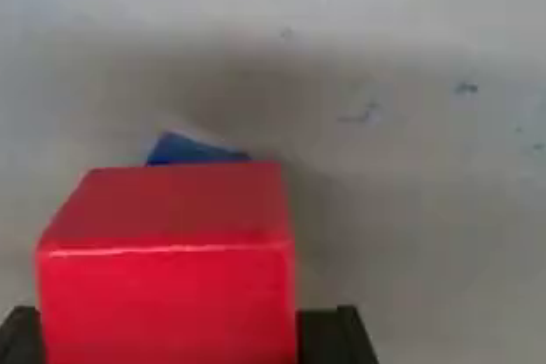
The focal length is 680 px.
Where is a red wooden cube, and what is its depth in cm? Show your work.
Location: (169, 306)
Edges: (41, 321), (295, 306)
Size in the image = √((295 − 41)² + (321 − 306)²) = 254 px
Real size ≈ 4.4 cm
Depth = focal length × real size ÷ size in the image = 680 × 4.4 ÷ 254 = 11.8 cm
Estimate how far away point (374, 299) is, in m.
0.239
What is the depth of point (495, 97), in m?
0.226
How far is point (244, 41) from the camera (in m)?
0.224
